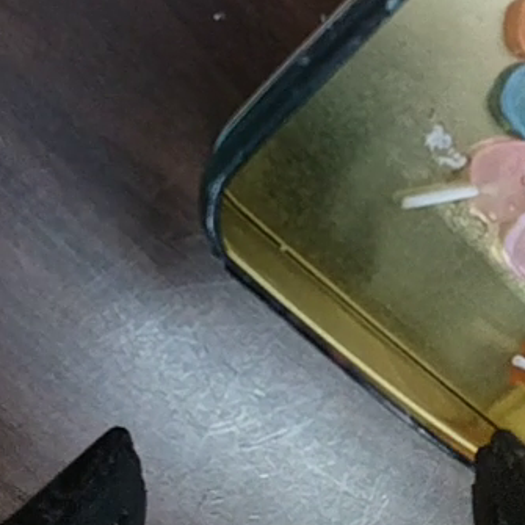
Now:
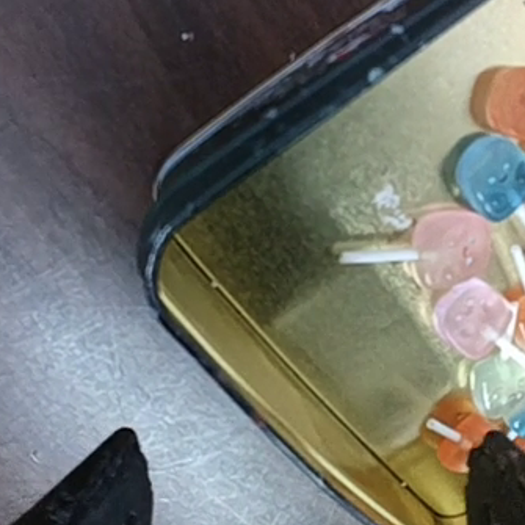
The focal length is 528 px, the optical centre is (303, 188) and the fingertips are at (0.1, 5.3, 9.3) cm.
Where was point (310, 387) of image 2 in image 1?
[393, 340]
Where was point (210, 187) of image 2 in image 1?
[256, 133]
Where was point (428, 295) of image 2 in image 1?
[495, 231]
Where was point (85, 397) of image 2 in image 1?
[174, 381]
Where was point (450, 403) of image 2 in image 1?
out of view
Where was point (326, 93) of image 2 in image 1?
[350, 29]
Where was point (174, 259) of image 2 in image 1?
[241, 227]
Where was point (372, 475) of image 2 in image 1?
[465, 422]
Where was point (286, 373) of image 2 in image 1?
[367, 328]
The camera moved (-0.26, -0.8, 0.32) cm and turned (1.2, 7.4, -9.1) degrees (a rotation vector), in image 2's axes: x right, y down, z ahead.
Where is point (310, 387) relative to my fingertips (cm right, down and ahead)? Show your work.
In image 1: (393, 340)
Lens distortion: too large to triangulate
Depth by eye ≈ 14.1 cm
Right of the camera ≈ 0.2 cm
Down from the camera ≈ 5.6 cm
From the fingertips = (right, down, depth) - fingertips = (0.2, 5.6, 14.1) - (0.1, 5.3, 9.3) = (0.1, 0.3, 4.8) cm
Is that point where the fingertips would close? no
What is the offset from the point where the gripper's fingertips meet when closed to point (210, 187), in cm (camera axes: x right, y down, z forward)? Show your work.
In image 1: (256, 133)
Lens distortion: small
With the camera's turn undone = (256, 133) rotated by (-1.2, -7.4, 9.1) degrees = (195, 131)
Parallax in y = 131 - 187 = -56 px
Pixels from centre = 131 - 188 = -57 px
Depth = (focal length * move down - pixels from centre * move ahead) / parallax = (528 * (-0.8) - (-57) * 0.32) / (-56) = (-422.4 - (-18.24)) / (-56) = -404.16 / (-56) = 7.2 cm
Right of the camera = (x - centre x) * depth / focal length = (210 - 303) * 7.2 / 528 = -1.3 cm
Down from the camera = (y - centre y) * depth / focal length = (187 - 188) * 7.2 / 528 = 0.0 cm
From the fingertips = (right, down, depth) - fingertips = (-1.3, 0.0, 7.2) - (0.1, 5.3, 9.3) = (-1.4, -5.3, -2.1) cm
Is that point where the fingertips would close? no
